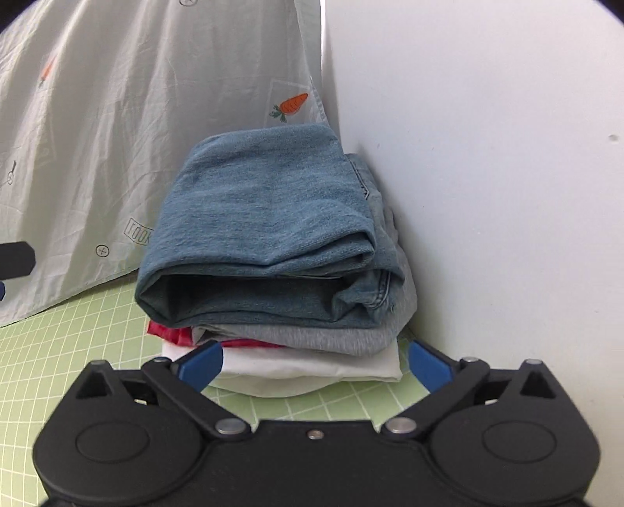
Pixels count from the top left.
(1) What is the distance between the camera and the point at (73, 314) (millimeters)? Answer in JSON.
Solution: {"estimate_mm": 416}
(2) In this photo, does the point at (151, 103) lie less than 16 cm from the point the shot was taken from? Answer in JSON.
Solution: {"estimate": false}
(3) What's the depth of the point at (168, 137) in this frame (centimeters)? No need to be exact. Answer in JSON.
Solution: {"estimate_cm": 36}
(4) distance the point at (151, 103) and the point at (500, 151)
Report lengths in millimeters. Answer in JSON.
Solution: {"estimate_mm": 435}
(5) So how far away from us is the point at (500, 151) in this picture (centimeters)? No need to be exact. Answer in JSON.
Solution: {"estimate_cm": 14}
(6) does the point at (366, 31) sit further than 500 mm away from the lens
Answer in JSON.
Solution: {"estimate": false}
